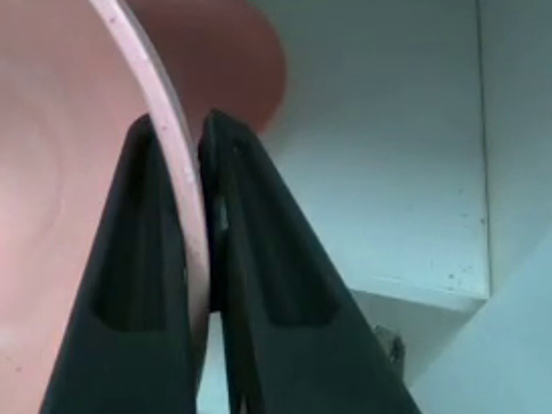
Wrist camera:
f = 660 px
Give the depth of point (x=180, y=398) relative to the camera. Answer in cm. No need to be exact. It's 7 cm away.
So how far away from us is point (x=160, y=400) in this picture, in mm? It's about 68 mm away.
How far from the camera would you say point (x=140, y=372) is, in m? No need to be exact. Looks like 0.07 m.
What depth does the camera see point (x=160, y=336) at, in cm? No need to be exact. Around 7 cm.
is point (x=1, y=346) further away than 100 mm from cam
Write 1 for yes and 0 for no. 1
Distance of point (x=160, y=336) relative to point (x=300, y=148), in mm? My estimate is 261 mm.
